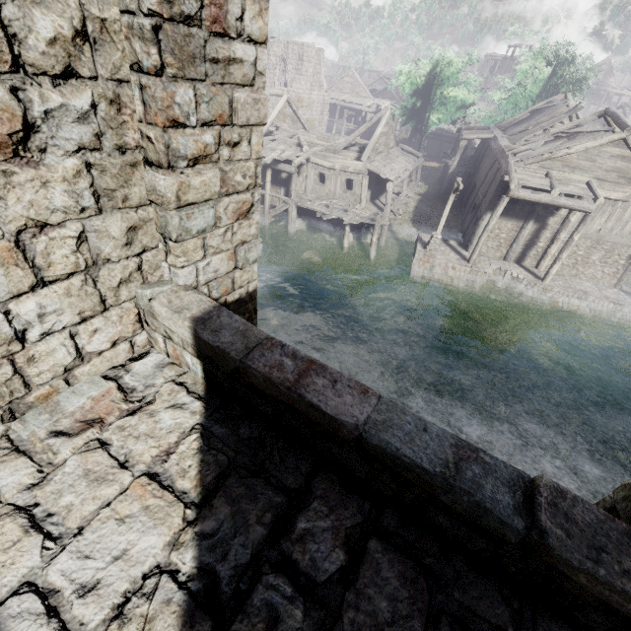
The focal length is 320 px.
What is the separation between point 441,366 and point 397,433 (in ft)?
44.4

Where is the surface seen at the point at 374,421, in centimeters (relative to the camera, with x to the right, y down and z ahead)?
(47, 85, 253)

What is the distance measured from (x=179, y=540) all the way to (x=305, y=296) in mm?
16622

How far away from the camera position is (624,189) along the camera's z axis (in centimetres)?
1834

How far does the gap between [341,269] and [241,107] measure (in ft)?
62.0

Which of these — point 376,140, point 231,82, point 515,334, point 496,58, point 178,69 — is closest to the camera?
point 178,69

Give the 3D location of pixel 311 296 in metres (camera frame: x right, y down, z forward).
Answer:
(-0.26, -1.15, 18.81)

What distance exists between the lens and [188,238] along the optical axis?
324cm

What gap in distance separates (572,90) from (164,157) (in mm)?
41421

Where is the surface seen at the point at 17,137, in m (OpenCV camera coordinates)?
(-1.95, -1.17, 2.07)

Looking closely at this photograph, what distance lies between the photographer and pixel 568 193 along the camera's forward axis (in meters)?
19.2

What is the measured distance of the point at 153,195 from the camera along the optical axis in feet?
9.59

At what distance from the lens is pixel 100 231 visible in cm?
277

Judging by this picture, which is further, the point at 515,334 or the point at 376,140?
the point at 376,140

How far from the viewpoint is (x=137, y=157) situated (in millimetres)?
2752

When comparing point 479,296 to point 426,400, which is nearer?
point 426,400

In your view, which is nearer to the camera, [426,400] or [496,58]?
[426,400]

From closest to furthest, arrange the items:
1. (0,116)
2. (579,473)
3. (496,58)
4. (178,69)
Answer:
(0,116)
(178,69)
(579,473)
(496,58)

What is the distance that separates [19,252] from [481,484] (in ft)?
12.4

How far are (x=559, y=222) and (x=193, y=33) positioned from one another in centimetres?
2456

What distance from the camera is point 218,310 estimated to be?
3320 millimetres

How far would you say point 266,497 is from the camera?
2674 mm

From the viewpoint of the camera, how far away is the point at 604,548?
79.4 inches
